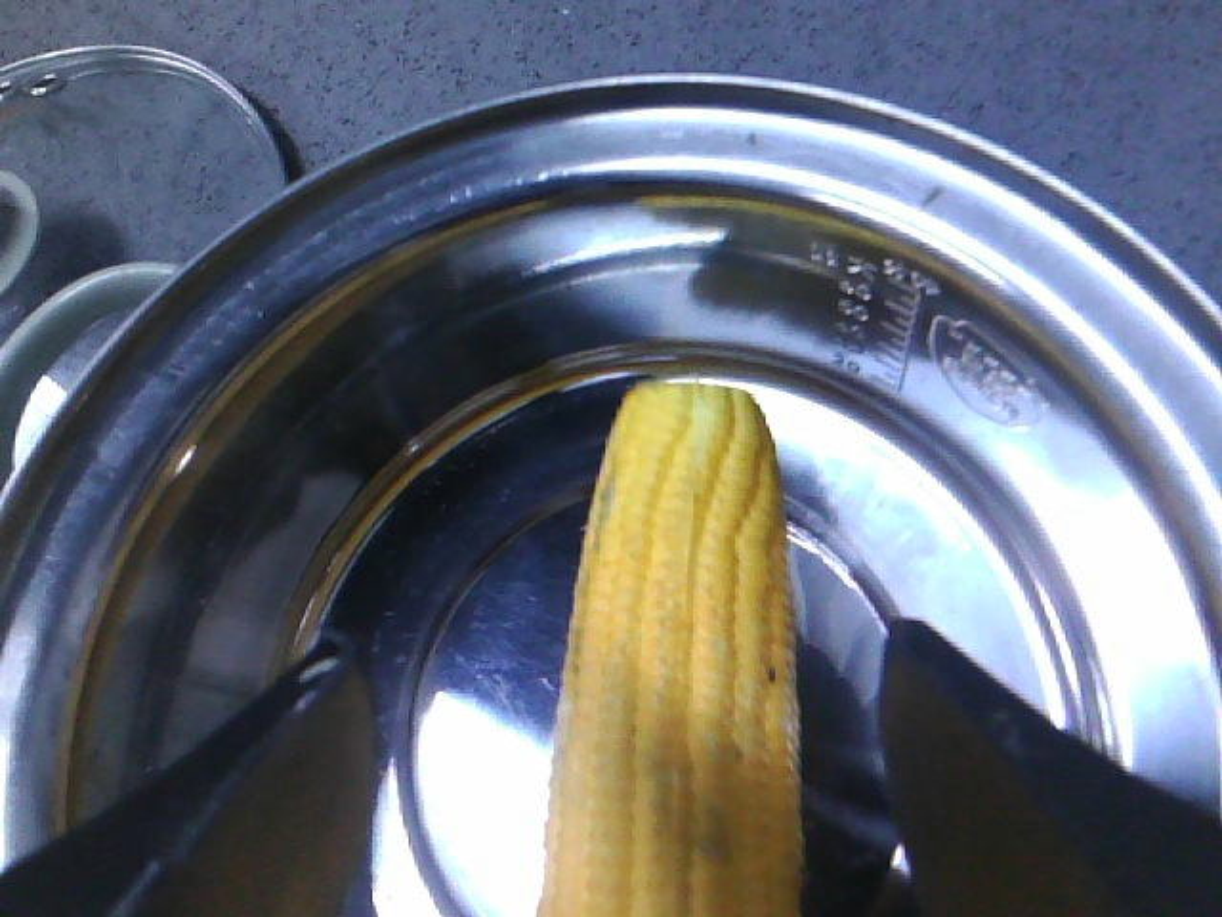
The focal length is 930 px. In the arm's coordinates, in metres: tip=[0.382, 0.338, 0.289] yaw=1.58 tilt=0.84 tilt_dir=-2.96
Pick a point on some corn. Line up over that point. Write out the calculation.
Corn: pixel (678, 669)
Spot straight below the gripper: (684, 754)
Offset right in the image ≈ -0.001 m
Offset up in the image ≈ 0.015 m
Image right, in the arm's axes = (cos(yaw), sin(yaw)) = (cos(1.58), sin(1.58)) = (-0.009, 1.000)
Image up, in the arm's axes = (-sin(yaw), cos(yaw)) = (-1.000, -0.009)
Move = offset right × image right + offset up × image up = -0.001 × (-0.009, 1.000) + 0.015 × (-1.000, -0.009) = (-0.015, -0.001) m
Goal = tip + move = (0.382, 0.338) + (-0.015, -0.001) = (0.367, 0.337) m
Distance to move = √((-0.015)² + (-0.001)²) = 0.015 m
Lined up already (within 0.02 m)? 0.015 < 0.02, so yes
